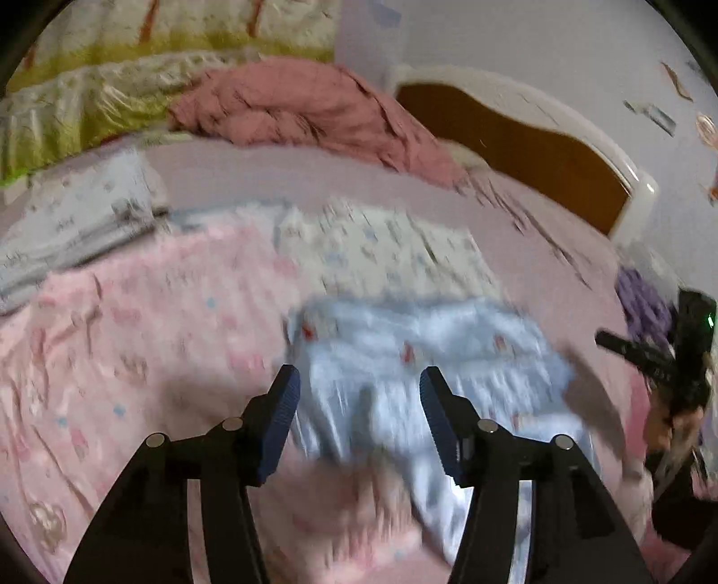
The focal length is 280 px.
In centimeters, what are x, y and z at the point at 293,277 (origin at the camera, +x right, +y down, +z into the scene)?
(-6.6, -2.3, 28.1)

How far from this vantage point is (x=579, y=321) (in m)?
0.386

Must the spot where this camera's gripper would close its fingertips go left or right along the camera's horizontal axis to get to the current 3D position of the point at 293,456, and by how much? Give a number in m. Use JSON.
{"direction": "left", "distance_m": 0.039}

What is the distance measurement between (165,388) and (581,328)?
577 mm

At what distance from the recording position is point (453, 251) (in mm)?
435

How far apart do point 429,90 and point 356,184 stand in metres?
1.033

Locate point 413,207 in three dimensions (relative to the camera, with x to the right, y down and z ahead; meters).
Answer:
(0.119, -0.196, 0.553)

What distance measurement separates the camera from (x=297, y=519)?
0.118 metres

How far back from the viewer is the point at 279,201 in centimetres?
41.2

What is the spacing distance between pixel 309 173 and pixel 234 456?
60.4 centimetres

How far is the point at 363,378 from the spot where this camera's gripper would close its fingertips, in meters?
0.046

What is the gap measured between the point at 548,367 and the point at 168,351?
1.245 ft

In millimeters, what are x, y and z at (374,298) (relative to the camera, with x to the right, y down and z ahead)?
(19, -2, 305)

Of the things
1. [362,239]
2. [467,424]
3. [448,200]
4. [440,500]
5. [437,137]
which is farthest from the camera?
[437,137]

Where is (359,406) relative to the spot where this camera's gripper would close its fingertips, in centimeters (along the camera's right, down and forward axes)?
(0.1, 3.1, 3.1)

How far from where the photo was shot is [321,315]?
0.636 feet

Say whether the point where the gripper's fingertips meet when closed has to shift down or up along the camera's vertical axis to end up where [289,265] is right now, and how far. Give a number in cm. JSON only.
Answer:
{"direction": "up", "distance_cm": 7.2}

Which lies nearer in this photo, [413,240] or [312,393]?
[312,393]

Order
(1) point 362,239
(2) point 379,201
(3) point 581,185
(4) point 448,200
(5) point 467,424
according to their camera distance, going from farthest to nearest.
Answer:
(3) point 581,185 > (4) point 448,200 > (2) point 379,201 > (1) point 362,239 > (5) point 467,424

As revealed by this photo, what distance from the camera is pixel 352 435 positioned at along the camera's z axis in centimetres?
15.3

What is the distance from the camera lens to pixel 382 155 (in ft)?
2.478

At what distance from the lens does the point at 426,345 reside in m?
0.231

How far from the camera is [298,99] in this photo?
680 mm

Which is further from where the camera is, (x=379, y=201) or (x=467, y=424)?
(x=379, y=201)

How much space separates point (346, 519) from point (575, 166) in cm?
127.2

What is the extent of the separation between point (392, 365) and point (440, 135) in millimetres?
1312

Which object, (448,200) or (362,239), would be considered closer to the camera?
(362,239)
